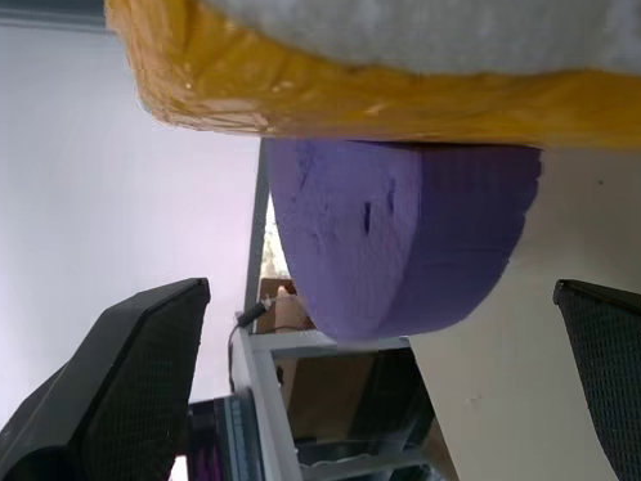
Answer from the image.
Comparing the spot at pixel x=297, y=171 and the spot at pixel x=520, y=198, the smaller distance from the camera belongs to the spot at pixel x=520, y=198.
Relative to the camera, the spot at pixel x=393, y=283 sits at a depth of 9.1 cm.
The camera's distance to the spot at pixel x=406, y=296 comes out to 9.2 cm.
In this image, the depth of the spot at pixel x=147, y=437 is roughly 7.0 cm.
Between the spot at pixel x=406, y=296 and the spot at pixel x=297, y=171, the distance is 6.8 cm.
